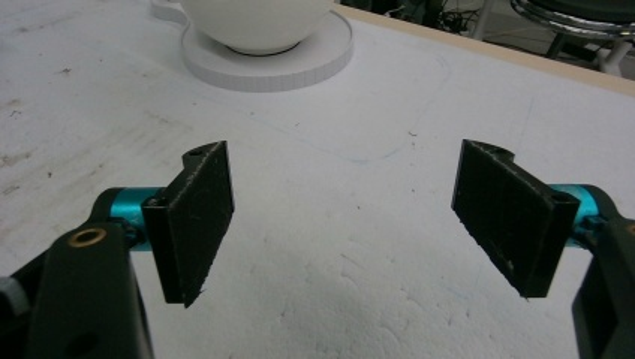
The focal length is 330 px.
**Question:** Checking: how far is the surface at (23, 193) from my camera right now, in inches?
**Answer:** I'd estimate 7.8 in.

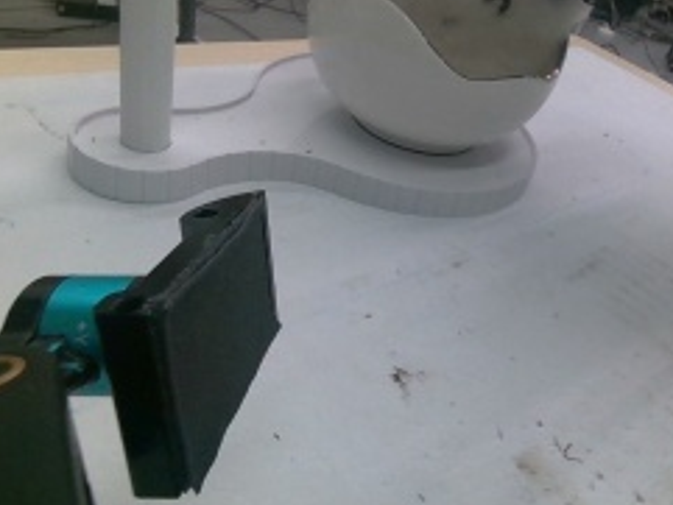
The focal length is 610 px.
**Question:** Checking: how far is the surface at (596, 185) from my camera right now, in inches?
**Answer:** I'd estimate 14.3 in.

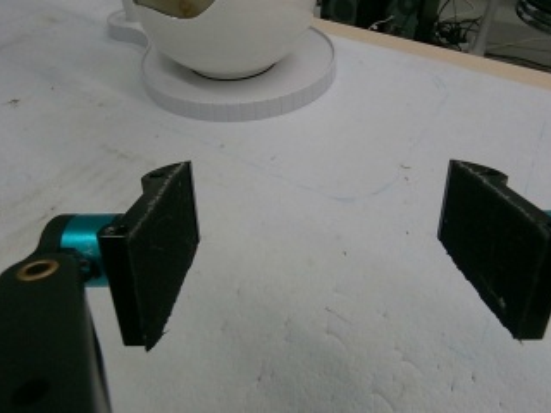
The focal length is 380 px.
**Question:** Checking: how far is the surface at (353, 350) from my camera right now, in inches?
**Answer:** I'd estimate 6.2 in.

